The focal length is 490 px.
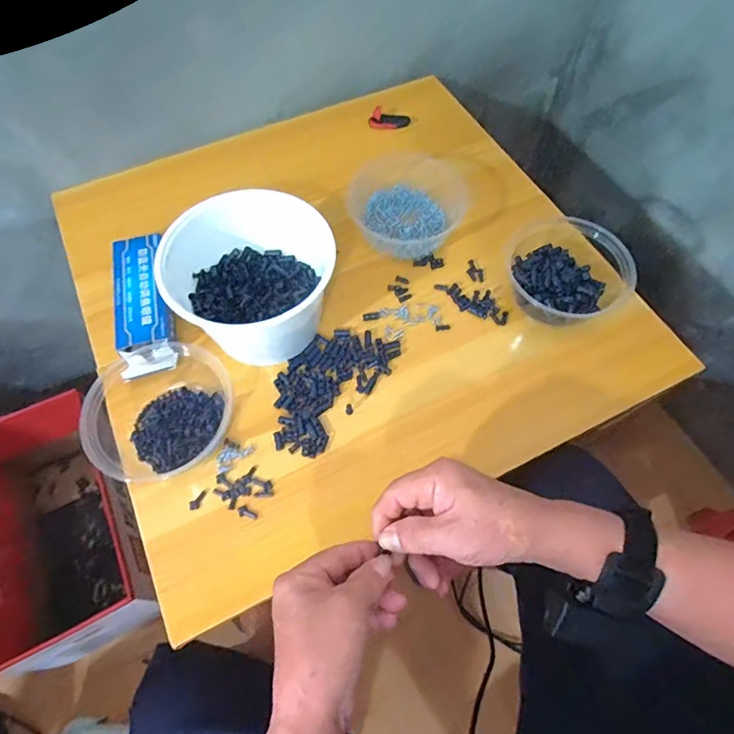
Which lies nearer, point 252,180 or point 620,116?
point 252,180

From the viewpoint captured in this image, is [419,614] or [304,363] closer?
[304,363]

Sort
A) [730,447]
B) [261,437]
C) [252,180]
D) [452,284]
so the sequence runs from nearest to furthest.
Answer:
1. [261,437]
2. [452,284]
3. [252,180]
4. [730,447]

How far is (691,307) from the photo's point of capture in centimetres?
89.1

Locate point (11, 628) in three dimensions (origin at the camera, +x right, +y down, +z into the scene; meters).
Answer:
(-0.561, 0.411, 0.768)

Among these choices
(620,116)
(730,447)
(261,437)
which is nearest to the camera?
(261,437)

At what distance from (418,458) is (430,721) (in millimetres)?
610

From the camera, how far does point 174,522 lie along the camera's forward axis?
1.505 ft

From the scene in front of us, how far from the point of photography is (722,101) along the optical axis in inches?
26.30

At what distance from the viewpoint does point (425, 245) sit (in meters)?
0.581

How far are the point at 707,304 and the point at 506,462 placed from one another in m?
0.630

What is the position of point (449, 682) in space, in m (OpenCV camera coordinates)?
(0.145, 0.550, 0.849)

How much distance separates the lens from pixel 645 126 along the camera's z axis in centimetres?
80.1

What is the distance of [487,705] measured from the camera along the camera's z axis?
45.1 centimetres

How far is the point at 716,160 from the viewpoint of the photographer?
719 millimetres

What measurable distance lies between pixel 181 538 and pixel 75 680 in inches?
26.31

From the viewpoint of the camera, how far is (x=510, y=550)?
1.070ft

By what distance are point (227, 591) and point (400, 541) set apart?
0.185 meters

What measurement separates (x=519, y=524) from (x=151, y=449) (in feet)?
1.147

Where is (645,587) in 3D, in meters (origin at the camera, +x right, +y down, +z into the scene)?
(0.182, 0.145, 0.319)

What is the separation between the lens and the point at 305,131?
687mm

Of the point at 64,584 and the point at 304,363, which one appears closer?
the point at 304,363

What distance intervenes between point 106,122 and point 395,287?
1.517 feet
